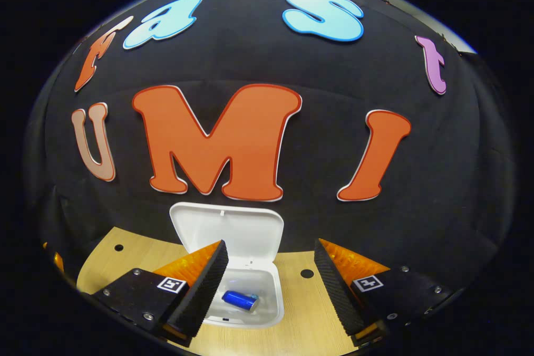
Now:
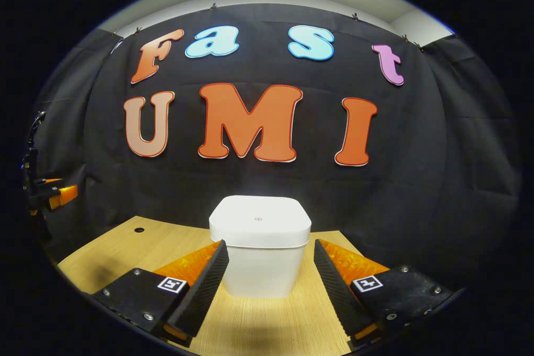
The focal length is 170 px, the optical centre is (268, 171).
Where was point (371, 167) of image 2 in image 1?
[381, 202]
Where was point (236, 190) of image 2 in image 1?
hidden
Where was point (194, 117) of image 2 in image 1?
[136, 139]
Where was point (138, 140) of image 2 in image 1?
[90, 161]
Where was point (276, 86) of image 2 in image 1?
[254, 87]
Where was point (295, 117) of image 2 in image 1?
[284, 141]
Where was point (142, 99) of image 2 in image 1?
[82, 112]
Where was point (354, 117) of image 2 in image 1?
[377, 141]
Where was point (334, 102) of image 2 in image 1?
[354, 116]
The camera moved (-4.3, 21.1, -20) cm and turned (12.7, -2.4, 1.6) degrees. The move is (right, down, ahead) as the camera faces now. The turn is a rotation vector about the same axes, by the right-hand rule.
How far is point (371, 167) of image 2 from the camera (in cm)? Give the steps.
In image 1: (381, 202)
Lens distortion: too large to triangulate
Depth by eye ≈ 59.5 cm
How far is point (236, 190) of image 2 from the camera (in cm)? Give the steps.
In image 1: hidden, so can't triangulate
Depth by eye ≈ 62.9 cm
